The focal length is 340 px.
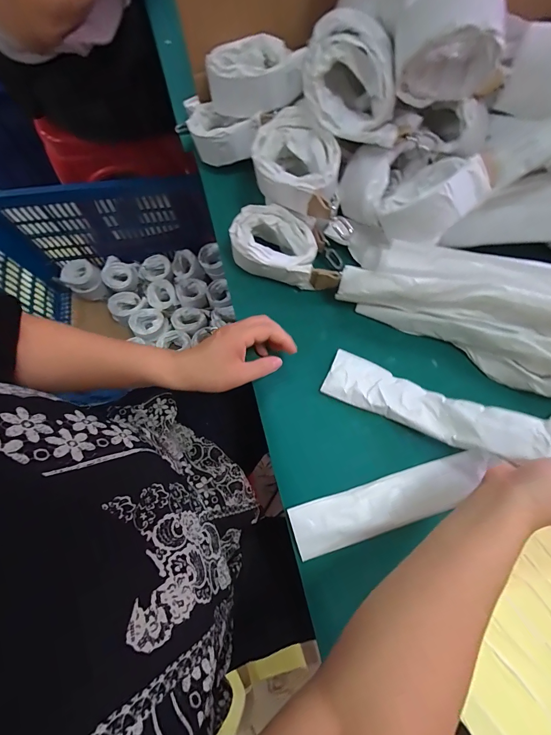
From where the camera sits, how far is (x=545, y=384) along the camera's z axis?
391 millimetres

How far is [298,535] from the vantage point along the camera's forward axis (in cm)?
37.0

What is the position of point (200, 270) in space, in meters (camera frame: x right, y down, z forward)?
(-0.247, -0.317, 1.122)

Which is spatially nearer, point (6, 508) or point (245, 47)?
point (6, 508)

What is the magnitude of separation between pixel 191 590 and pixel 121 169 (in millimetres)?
989

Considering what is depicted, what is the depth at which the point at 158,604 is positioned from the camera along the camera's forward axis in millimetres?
209

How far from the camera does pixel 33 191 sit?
860 millimetres

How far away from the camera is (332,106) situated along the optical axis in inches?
14.59

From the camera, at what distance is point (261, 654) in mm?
467

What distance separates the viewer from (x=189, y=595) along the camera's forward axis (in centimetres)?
22.7

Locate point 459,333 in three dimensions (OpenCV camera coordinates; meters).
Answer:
(0.216, -0.039, 0.403)

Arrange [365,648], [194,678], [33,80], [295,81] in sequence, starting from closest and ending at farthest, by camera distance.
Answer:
[194,678] < [365,648] < [295,81] < [33,80]

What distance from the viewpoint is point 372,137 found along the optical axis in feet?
1.20

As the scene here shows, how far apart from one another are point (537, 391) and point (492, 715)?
12.88 inches

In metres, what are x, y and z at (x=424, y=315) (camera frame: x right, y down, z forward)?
(0.174, -0.061, 0.400)

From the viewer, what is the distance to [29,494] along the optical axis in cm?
26.9

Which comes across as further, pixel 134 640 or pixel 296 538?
pixel 296 538

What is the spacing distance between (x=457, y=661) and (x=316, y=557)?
0.16 meters

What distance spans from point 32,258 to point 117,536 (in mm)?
1112

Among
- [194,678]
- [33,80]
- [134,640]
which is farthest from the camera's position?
[33,80]

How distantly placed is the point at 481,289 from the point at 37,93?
1231mm

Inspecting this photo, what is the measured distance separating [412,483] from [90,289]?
3.633 ft

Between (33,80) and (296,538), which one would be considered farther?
(33,80)
